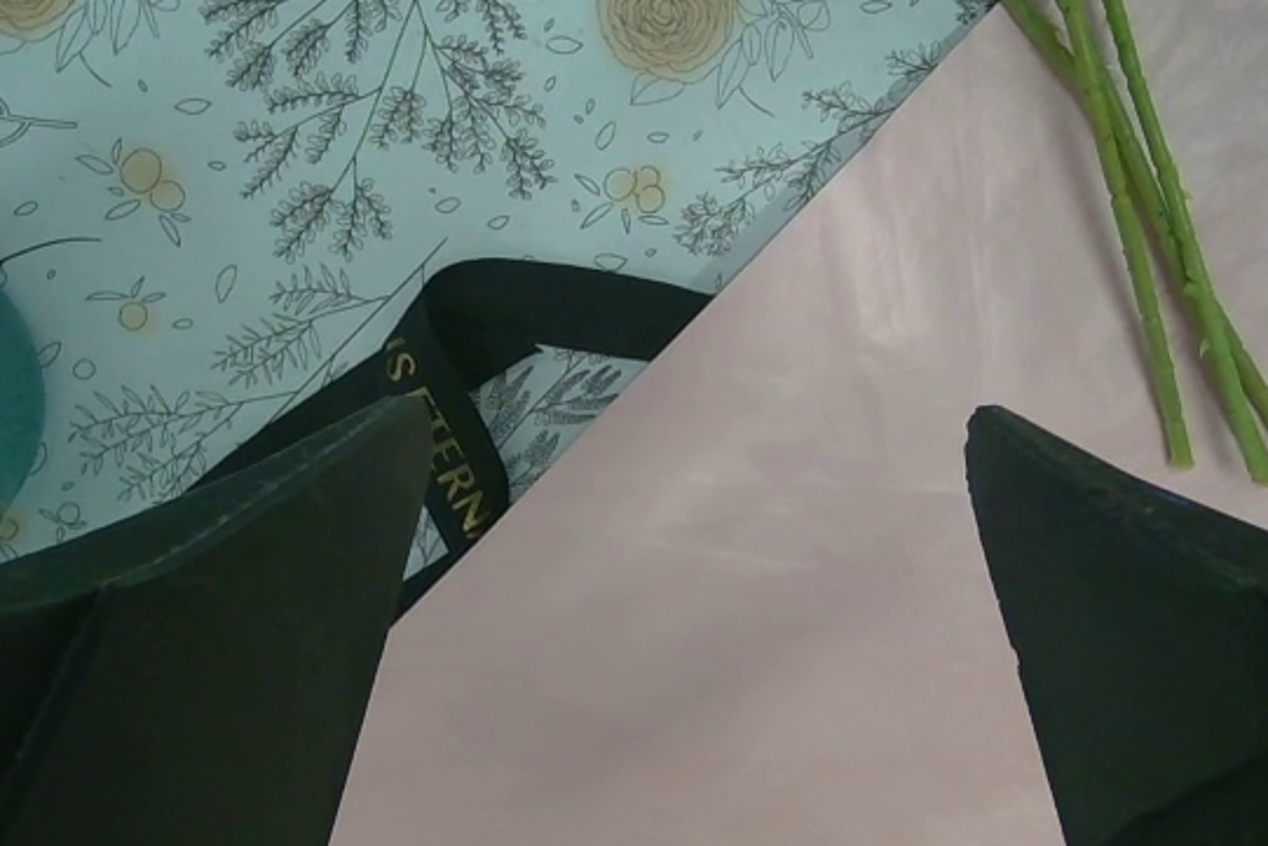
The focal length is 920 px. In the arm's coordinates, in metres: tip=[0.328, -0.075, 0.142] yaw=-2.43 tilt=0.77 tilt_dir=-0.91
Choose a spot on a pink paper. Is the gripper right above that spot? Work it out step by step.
Pink paper: at (725, 647)
Going straight down, the gripper lands at: (683, 333)
Offset right in the image ≈ 0.014 m
Offset up in the image ≈ -0.099 m
Image right, in the arm's axes = (cos(yaw), sin(yaw)) = (cos(-2.43), sin(-2.43)) = (-0.757, -0.653)
Image up, in the arm's axes = (-sin(yaw), cos(yaw)) = (0.653, -0.757)
Move = offset right · image right + offset up · image up = 0.014 · (-0.757, -0.653) + (-0.099) · (0.653, -0.757) = (-0.075, 0.066) m
New position = tip + move = (0.328, -0.075) + (-0.075, 0.066) = (0.253, -0.009) m
Distance to move = √((-0.075)² + 0.066²) = 0.100 m
Lined up (within 0.02 m)? 0.100 ≥ 0.02, so no
